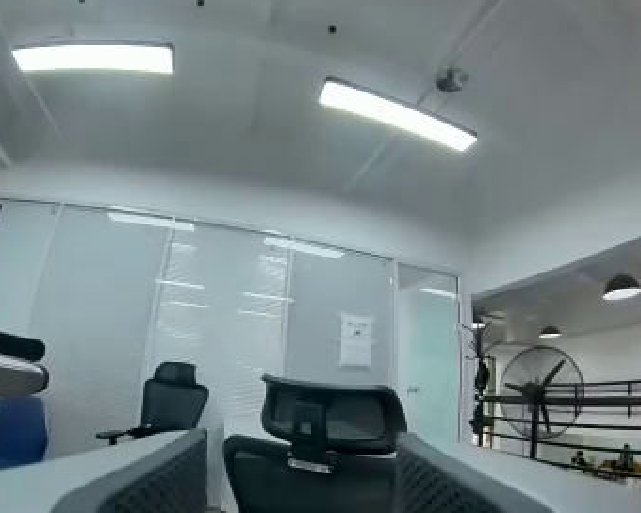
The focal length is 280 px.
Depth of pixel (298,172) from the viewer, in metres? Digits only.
2.903

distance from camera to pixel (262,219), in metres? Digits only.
2.604

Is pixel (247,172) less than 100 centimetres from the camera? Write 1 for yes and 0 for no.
0

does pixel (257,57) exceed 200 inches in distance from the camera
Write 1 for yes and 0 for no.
0

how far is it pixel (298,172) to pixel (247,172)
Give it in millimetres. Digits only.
515

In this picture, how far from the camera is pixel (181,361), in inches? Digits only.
76.6

